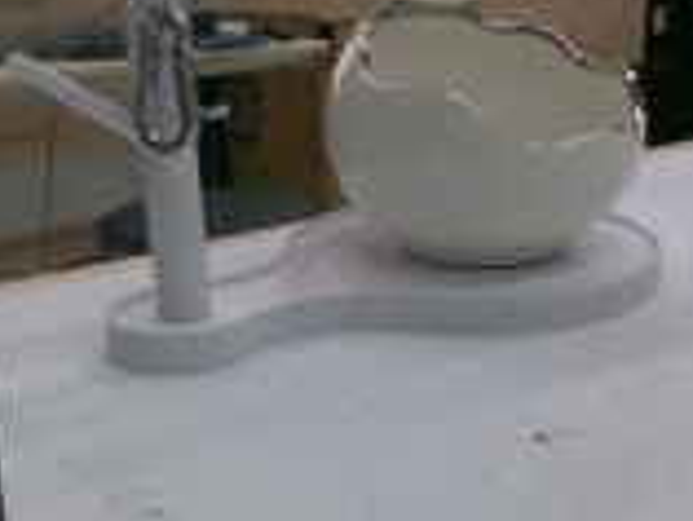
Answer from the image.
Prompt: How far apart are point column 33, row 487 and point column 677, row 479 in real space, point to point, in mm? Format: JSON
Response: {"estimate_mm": 180}

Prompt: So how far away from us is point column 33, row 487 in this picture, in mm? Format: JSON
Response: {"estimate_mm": 267}

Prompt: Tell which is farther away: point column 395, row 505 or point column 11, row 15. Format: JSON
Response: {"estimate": "point column 11, row 15"}

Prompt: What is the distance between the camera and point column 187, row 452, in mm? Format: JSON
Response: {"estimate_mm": 285}

